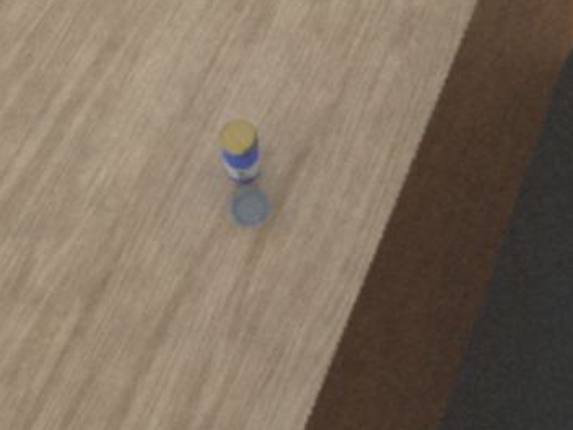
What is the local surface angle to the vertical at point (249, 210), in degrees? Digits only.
89
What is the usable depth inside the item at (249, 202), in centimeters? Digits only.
1.1
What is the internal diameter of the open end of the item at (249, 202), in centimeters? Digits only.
5.7
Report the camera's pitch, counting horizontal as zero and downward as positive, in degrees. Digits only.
74
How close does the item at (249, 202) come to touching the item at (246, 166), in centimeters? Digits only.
0.9
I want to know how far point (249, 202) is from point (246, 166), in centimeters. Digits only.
8.0
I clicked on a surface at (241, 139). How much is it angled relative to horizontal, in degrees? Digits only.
1
